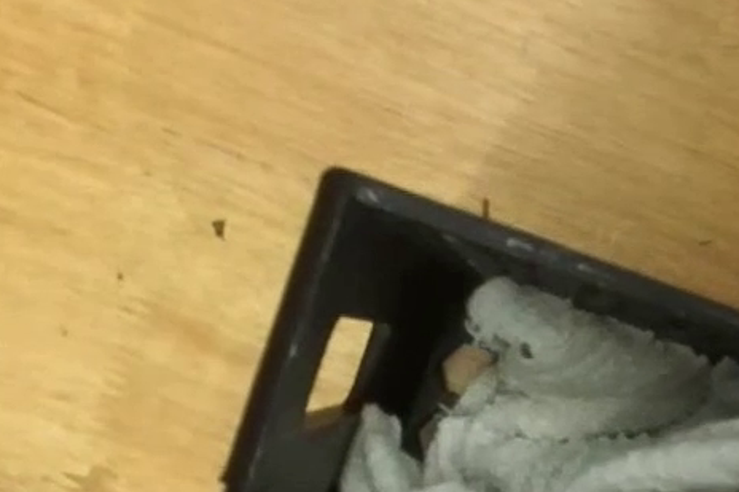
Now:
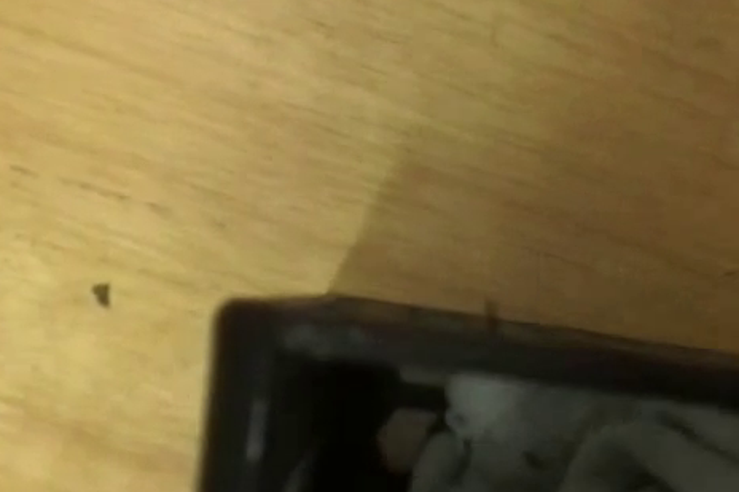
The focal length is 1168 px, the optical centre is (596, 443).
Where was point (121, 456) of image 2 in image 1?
[220, 351]
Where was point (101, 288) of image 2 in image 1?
[218, 223]
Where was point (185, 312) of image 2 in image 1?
[276, 245]
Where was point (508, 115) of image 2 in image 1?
[532, 108]
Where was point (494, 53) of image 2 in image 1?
[524, 61]
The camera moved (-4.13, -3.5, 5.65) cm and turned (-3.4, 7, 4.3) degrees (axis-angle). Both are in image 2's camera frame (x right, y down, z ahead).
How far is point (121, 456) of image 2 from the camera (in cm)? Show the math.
In image 1: (220, 351)
Lens distortion: small
Corrected for the turn = (220, 351) rotated by (3.4, -7, -4.3) degrees = (43, 310)
Parallax in y = 310 - 456 = -146 px
Pixels from centre = 310 - 443 = -133 px
Depth = (focal length * move down - pixels from centre * move ahead) / parallax = (1168 * (-3.5) - (-133) * 5.65) / (-146) = (-4088 - (-751.45)) / (-146) = -3336.55 / (-146) = 22.9 cm
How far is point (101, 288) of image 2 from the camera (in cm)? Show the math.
In image 1: (218, 223)
Lens distortion: small
Corrected for the turn = (218, 223) rotated by (3.4, -7, -4.3) degrees = (27, 174)
Parallax in y = 174 - 288 = -114 px
Pixels from centre = 174 - 443 = -269 px
Depth = (focal length * move down - pixels from centre * move ahead) / parallax = (1168 * (-3.5) - (-269) * 5.65) / (-114) = (-4088 - (-1519.85)) / (-114) = -2568.15 / (-114) = 22.5 cm
